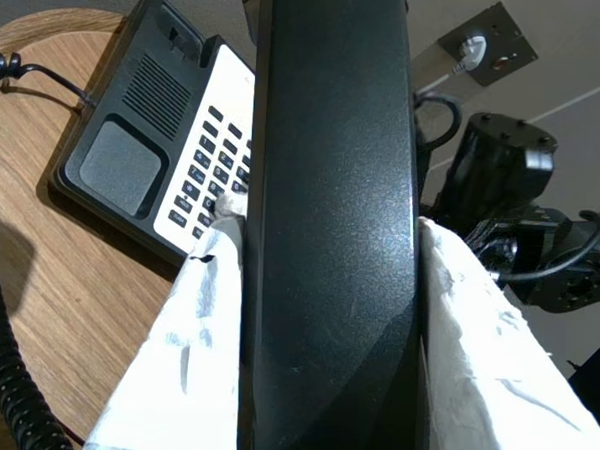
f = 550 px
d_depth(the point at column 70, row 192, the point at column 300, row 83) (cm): 22.9
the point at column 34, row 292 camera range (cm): 32.3
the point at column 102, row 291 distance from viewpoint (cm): 36.2
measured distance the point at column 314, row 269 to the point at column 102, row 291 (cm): 29.7
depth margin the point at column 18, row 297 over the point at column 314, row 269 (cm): 21.2
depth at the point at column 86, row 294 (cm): 35.2
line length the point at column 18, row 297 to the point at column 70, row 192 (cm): 7.4
